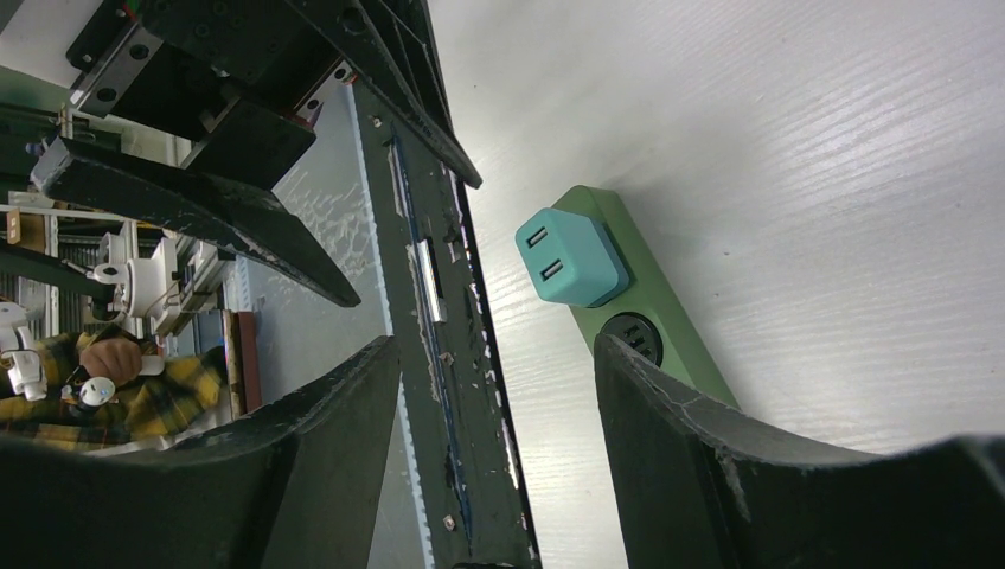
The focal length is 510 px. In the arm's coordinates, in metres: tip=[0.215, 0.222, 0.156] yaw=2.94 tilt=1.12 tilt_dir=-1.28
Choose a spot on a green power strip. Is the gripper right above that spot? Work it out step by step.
Green power strip: at (647, 299)
Going straight down, the gripper lands at: (707, 326)
Error right in the image: about -0.017 m
Error up in the image: about 0.014 m
Image right, in the arm's axes = (cos(yaw), sin(yaw)) = (cos(2.94), sin(2.94)) = (-0.980, 0.200)
Image up, in the arm's axes = (-sin(yaw), cos(yaw)) = (-0.200, -0.980)
Move = error right * image right + error up * image up = -0.017 * (-0.980, 0.200) + 0.014 * (-0.200, -0.980) = (0.014, -0.017) m
Goal = tip + move = (0.215, 0.222) + (0.014, -0.017) = (0.229, 0.205) m
Distance to move = sqrt(0.014^2 + (-0.017)^2) = 0.022 m
Lined up (within 0.02 m)? 0.022 >= 0.02, so no
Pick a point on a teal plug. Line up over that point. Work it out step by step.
Teal plug: at (574, 263)
Going straight down, the gripper lands at: (707, 326)
Error right in the image: about -0.026 m
Error up in the image: about 0.028 m
Image right, in the arm's axes = (cos(yaw), sin(yaw)) = (cos(2.94), sin(2.94)) = (-0.980, 0.200)
Image up, in the arm's axes = (-sin(yaw), cos(yaw)) = (-0.200, -0.980)
Move = error right * image right + error up * image up = -0.026 * (-0.980, 0.200) + 0.028 * (-0.200, -0.980) = (0.020, -0.033) m
Goal = tip + move = (0.215, 0.222) + (0.020, -0.033) = (0.235, 0.189) m
Distance to move = sqrt(0.020^2 + (-0.033)^2) = 0.039 m
Lined up before the move (within 0.02 m)? 0.039 >= 0.02, so no
